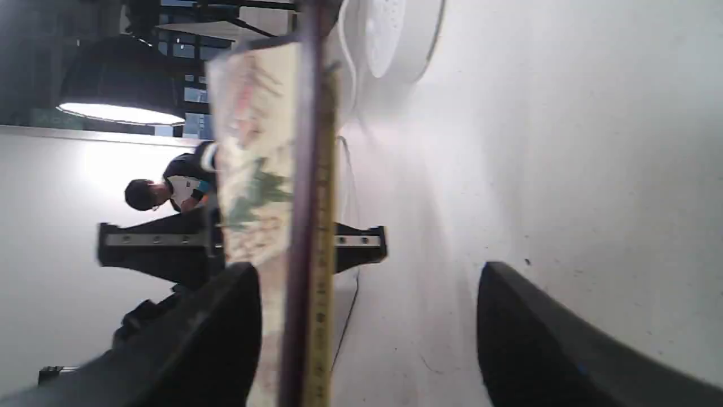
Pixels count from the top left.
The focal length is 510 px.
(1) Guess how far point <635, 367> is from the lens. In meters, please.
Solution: 0.072 m
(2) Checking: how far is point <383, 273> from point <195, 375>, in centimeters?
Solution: 42.9 cm
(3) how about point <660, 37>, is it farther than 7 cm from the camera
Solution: yes
